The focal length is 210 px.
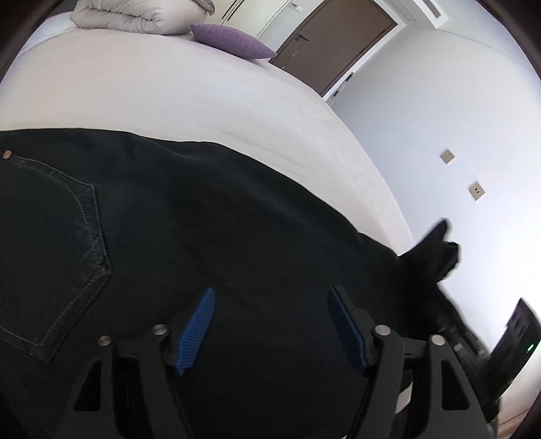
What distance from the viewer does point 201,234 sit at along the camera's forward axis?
145mm

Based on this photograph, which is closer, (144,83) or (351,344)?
(351,344)

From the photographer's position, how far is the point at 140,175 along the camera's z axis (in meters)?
0.144

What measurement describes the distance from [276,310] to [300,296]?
2.7cm

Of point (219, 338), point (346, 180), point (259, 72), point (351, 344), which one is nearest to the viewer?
point (351, 344)

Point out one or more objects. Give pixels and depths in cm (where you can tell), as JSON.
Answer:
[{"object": "folded duvet", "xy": [135, 17]}, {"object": "purple pillow", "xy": [233, 42]}, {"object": "white bed", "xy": [169, 95], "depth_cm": 23.6}, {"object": "brown door", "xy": [331, 44]}]

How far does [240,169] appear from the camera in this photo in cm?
20.1

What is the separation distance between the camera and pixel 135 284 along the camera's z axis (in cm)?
10.0

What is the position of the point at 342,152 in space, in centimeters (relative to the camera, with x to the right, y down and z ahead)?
(18.7, -21.5, 48.6)

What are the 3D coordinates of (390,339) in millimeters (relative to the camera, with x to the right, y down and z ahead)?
(48, 42, 65)

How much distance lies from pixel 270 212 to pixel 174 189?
0.285 ft

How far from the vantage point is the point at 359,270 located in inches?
8.38

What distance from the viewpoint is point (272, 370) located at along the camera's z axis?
11.2 centimetres

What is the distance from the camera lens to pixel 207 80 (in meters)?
0.336

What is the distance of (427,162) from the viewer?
1.289m

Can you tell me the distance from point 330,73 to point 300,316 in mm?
3598

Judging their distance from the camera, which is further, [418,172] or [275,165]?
[418,172]

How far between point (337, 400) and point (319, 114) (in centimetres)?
78.8
